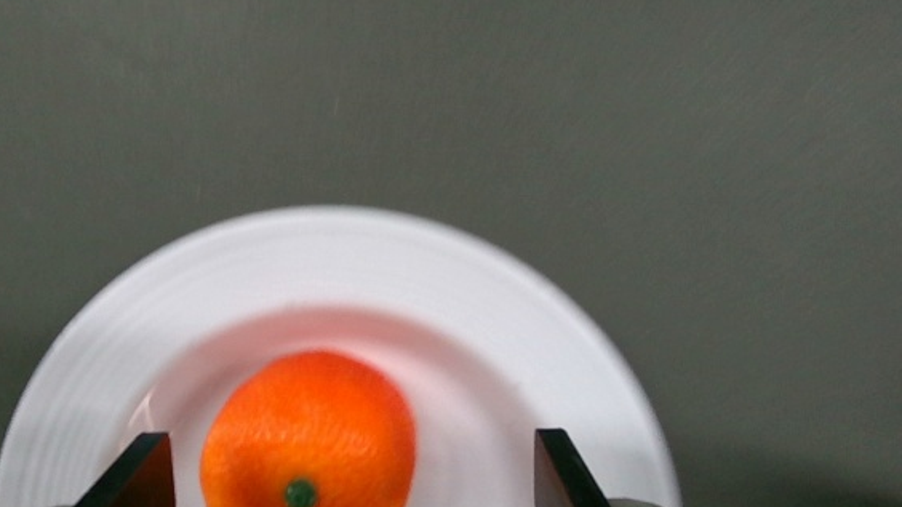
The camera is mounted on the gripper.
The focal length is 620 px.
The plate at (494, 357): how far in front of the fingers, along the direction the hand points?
Around 3.2 cm
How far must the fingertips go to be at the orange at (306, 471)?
Around 1.4 cm
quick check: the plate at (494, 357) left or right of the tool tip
Right
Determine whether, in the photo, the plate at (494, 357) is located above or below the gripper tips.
Above
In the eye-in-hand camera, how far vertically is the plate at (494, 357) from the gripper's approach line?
Up by 2.2 cm
